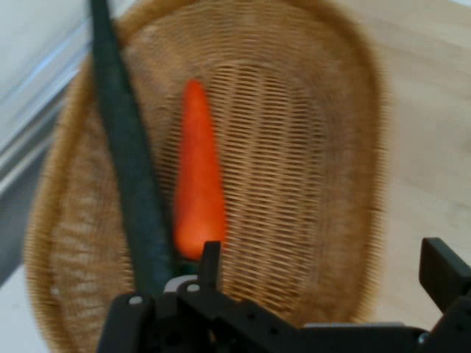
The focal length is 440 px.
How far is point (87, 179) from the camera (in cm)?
39.5
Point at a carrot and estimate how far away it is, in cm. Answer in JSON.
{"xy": [198, 184], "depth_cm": 37.2}
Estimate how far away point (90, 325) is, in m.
0.352
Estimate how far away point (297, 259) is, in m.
0.371
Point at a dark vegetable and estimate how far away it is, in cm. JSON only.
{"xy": [129, 162], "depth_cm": 35.8}
